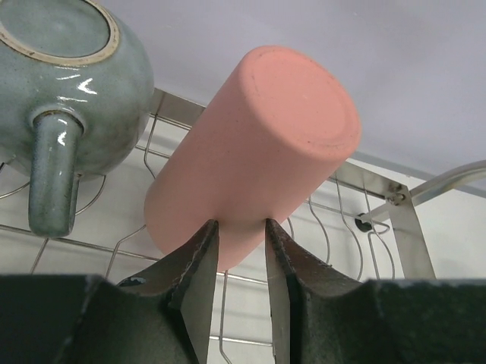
> If a curtain were drawn across the photo starting from the left edge, would the grey-blue cup be hidden before the centre is?
Yes.
> If x increases rightward in the image, is the image x of the grey-blue cup minus the image x of the pink mug positive or negative?
Negative.
